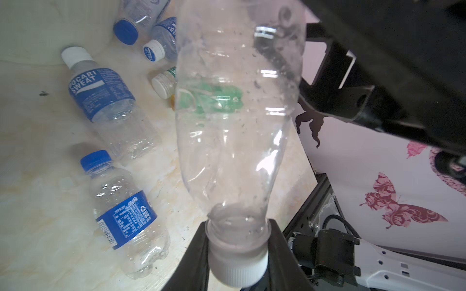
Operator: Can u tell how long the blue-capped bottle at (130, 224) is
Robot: 15.2 cm.
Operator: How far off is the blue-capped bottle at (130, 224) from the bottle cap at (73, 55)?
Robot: 21.8 cm.
